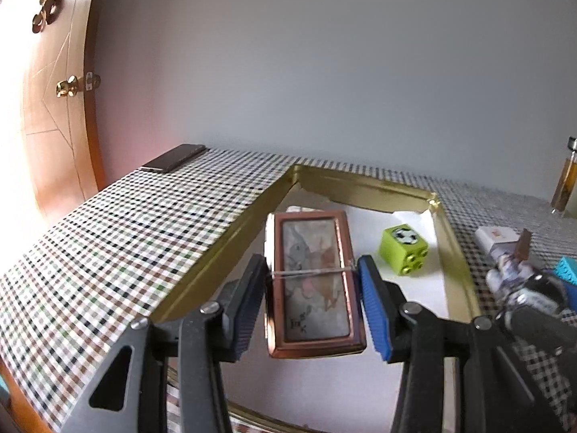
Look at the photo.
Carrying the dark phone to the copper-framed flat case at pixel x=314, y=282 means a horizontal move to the right in the frame.
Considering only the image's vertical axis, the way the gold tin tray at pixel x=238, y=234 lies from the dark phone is down.
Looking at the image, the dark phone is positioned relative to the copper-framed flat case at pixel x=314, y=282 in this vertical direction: up.
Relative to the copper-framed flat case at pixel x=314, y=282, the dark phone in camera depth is farther.
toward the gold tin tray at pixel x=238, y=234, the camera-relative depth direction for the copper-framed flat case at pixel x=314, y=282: farther
